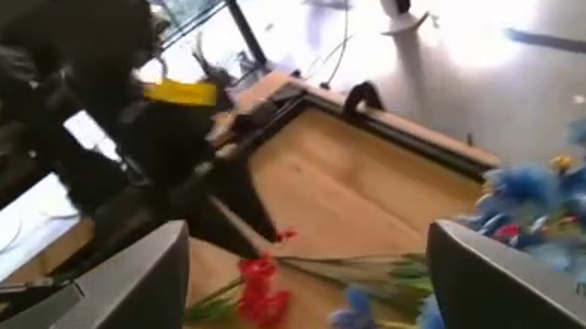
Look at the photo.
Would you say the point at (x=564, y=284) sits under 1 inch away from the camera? No
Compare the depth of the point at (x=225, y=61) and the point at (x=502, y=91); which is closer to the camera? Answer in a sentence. Of the two, the point at (x=225, y=61) and the point at (x=502, y=91), the one nearest the camera is the point at (x=502, y=91).
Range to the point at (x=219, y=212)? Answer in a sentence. In camera coordinates, the point at (x=219, y=212) has a depth of 14.2 inches.
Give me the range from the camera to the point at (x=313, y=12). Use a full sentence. The distance between the camera and the point at (x=313, y=12) comes out to 129.0 inches.
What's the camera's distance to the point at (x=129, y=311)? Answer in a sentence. The image puts the point at (x=129, y=311) at a depth of 2.7 inches.
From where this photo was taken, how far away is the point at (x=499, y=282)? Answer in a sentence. The estimated depth of the point at (x=499, y=282) from the camera is 3.2 inches.
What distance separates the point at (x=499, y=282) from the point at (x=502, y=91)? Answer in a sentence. A straight line from the point at (x=499, y=282) to the point at (x=502, y=91) would be 82.4 inches long.
